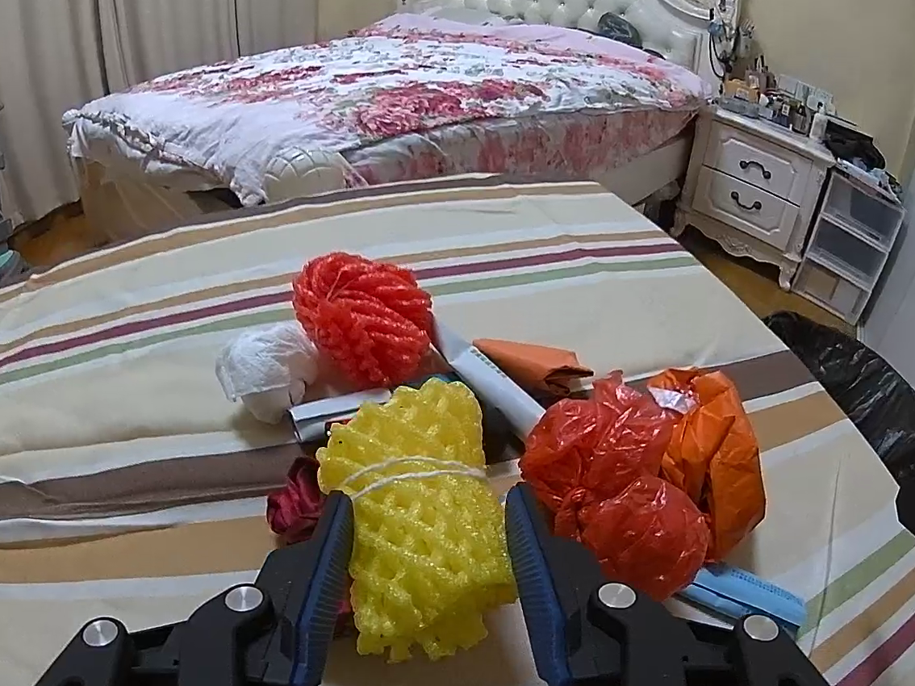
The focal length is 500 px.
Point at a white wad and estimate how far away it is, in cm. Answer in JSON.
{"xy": [267, 366], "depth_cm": 20.4}
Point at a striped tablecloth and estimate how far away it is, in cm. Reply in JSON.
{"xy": [58, 419], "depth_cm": 21.9}
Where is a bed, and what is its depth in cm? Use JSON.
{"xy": [390, 96], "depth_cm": 70.5}
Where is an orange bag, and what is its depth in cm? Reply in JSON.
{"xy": [716, 452], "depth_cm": 15.7}
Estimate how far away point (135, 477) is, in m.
0.196
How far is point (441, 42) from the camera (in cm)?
170.5
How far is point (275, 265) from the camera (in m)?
0.325
